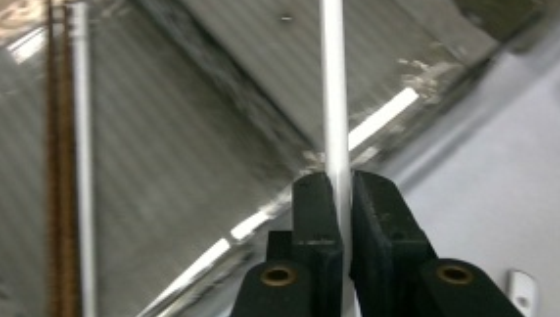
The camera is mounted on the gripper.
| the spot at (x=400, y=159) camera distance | 10.7 inches |
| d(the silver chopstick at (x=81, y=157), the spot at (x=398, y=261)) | 9.9 inches |
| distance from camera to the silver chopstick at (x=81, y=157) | 10.8 inches |
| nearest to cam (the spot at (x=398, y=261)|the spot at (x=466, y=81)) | the spot at (x=398, y=261) |
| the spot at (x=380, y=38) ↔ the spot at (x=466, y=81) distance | 2.7 inches |
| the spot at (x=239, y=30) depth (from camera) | 12.1 inches |
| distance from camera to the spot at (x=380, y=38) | 12.0 inches |
